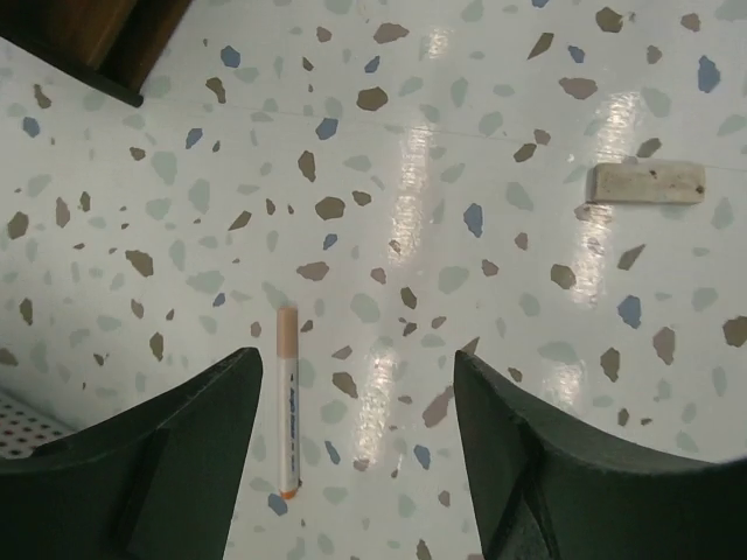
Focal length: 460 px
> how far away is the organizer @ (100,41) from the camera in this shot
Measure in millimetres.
259 millimetres
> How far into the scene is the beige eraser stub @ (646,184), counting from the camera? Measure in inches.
9.5 inches
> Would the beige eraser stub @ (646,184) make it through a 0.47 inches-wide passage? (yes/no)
no
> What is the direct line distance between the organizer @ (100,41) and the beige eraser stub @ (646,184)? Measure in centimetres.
31.6 centimetres
